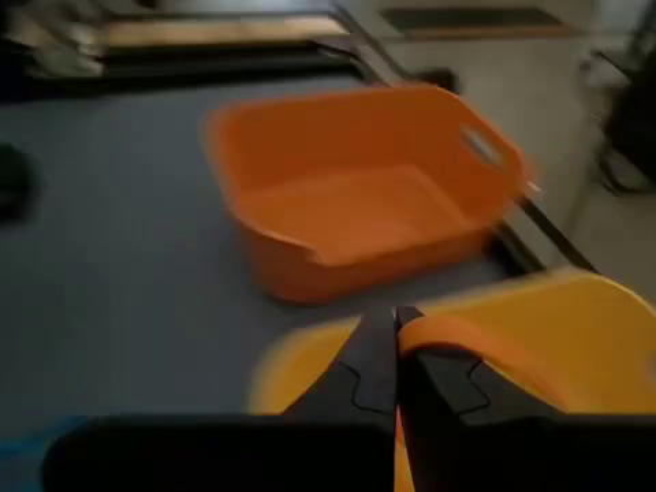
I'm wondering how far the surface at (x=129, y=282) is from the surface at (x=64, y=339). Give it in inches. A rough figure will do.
About 2 in.
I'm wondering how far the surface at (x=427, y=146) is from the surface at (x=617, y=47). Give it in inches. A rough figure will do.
About 132 in.
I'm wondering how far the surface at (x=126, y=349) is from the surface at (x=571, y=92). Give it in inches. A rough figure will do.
About 112 in.
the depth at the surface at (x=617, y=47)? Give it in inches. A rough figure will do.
The depth is 113 in.
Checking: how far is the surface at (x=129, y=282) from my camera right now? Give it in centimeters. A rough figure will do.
Roughly 30 cm.
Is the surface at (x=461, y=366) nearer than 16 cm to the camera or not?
Yep
